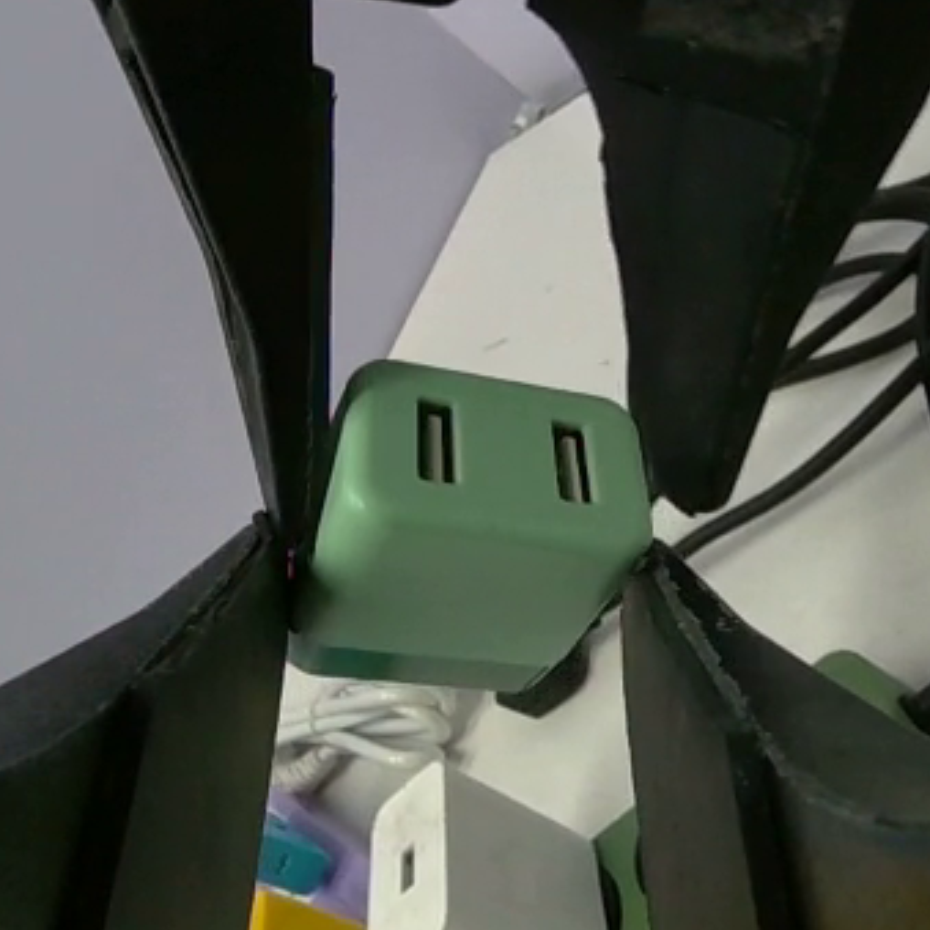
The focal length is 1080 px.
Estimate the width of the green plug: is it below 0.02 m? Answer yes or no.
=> no
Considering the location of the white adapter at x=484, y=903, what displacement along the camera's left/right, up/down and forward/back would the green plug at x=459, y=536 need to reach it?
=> 0.000 m to the right; 0.101 m down; 0.129 m forward
